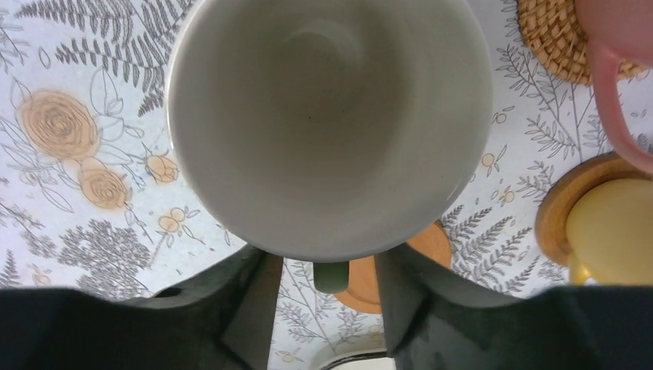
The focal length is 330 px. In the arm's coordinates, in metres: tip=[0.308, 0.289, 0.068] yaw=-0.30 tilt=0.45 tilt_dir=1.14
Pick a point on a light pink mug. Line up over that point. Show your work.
Light pink mug: pixel (615, 21)
Where the gripper would land: (327, 229)
Offset right in the picture ≈ 0.125 m
Offset up in the picture ≈ 0.084 m
Picture right, in the arm's axes = (cos(yaw), sin(yaw)) = (cos(-0.30), sin(-0.30)) = (0.955, -0.296)
Picture up, in the arm's axes = (-sin(yaw), cos(yaw)) = (0.296, 0.955)
Move = offset right × picture right + offset up × picture up = 0.125 × (0.955, -0.296) + 0.084 × (0.296, 0.955) = (0.144, 0.043) m
Goal = tip + move = (0.308, 0.289) + (0.144, 0.043) = (0.452, 0.332) m
Distance to move = √(0.144² + 0.043²) = 0.150 m
Lined up to begin with (within 0.02 m)? 0.150 ≥ 0.02, so no
